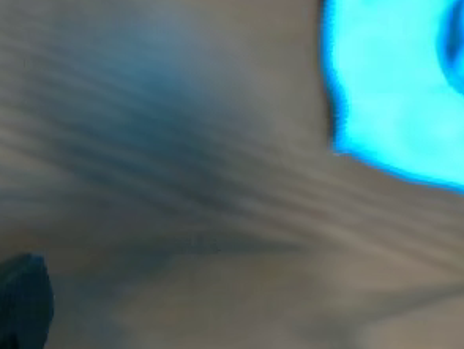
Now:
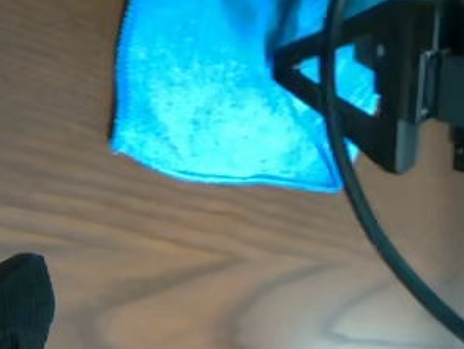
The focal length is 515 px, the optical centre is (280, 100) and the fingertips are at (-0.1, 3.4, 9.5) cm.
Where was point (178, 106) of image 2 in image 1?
[385, 109]
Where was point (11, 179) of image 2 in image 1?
[258, 175]
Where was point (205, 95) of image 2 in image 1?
[405, 100]
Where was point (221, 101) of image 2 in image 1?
[420, 107]
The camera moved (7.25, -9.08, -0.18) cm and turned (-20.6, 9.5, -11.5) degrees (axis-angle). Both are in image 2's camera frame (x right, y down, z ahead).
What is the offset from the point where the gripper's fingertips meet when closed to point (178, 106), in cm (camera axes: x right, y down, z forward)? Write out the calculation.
In image 1: (385, 109)
Lens distortion: small
Without the rotation = (385, 109) rotated by (20.6, -9.5, 11.5) degrees = (316, -67)
Shift in y = -67 − 106 = -173 px
Pixels from centre = -67 − 100 = -167 px
Depth = (focal length × move down − pixels from centre × move ahead) ÷ shift = (515 × (-9.08) − (-167) × (-0.18)) ÷ (-173) = (-4676.2 − 30.06) ÷ (-173) = -4706.26 ÷ (-173) = 27.2 cm
Right of the camera = (x − centre x) × depth ÷ focal length = (178 − 280) × 27.2 ÷ 515 = -5.4 cm
Down from the camera = (y − centre y) × depth ÷ focal length = (106 − 100) × 27.2 ÷ 515 = 0.3 cm
From the fingertips = (right, down, depth) − fingertips = (-5.4, 0.3, 27.2) − (-0.1, 3.4, 9.5) = (-5.3, -3.1, 17.7) cm
Is that point where the fingertips would close? no
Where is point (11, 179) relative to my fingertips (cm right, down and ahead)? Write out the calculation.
In image 1: (258, 175)
Lens distortion: small
Without the rotation = (258, 175) rotated by (20.6, -9.5, 11.5) degrees = (174, -27)
Shift in y = -27 − 179 = -206 px
Pixels from centre = -27 − 100 = -127 px
Depth = (focal length × move down − pixels from centre × move ahead) ÷ shift = (515 × (-9.08) − (-127) × (-0.18)) ÷ (-206) = (-4676.2 − 22.86) ÷ (-206) = -4699.06 ÷ (-206) = 22.8 cm
Right of the camera = (x − centre x) × depth ÷ focal length = (11 − 280) × 22.8 ÷ 515 = -11.9 cm
Down from the camera = (y − centre y) × depth ÷ focal length = (179 − 100) × 22.8 ÷ 515 = 3.5 cm
From the fingertips = (right, down, depth) − fingertips = (-11.9, 3.5, 22.8) − (-0.1, 3.4, 9.5) = (-11.8, 0.1, 13.3) cm
Is that point where the fingertips would close? no
